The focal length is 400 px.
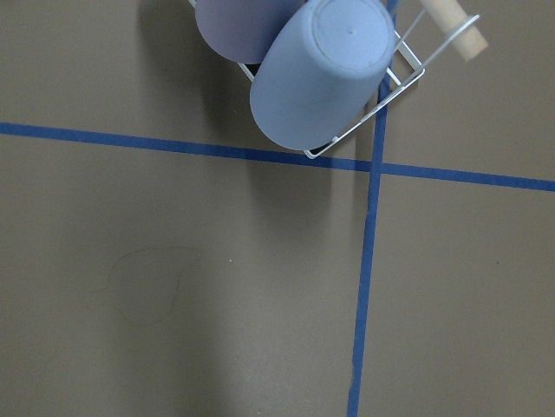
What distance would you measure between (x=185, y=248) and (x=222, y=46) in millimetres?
174

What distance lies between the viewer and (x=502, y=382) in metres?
0.380

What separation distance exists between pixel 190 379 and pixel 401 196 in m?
0.254

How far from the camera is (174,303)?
35.8cm

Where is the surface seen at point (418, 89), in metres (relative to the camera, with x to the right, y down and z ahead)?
(0.132, -0.109, 0.374)

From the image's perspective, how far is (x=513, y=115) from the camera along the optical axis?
0.380 m

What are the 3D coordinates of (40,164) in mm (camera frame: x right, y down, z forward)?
(-208, -37, 350)

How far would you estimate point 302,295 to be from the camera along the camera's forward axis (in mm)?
367

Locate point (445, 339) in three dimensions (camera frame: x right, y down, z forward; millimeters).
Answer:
(158, 124, 376)

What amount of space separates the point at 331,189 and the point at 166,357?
0.212 metres

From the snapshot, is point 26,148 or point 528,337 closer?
point 26,148

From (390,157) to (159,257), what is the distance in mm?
229

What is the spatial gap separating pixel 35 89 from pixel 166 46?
119mm

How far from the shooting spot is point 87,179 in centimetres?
35.3

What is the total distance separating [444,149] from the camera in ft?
1.233

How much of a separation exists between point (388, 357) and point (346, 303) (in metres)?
0.065

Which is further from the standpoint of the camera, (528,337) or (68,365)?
(528,337)

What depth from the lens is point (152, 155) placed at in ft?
1.170

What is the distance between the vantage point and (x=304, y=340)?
1.203 ft

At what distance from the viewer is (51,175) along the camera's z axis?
0.350m
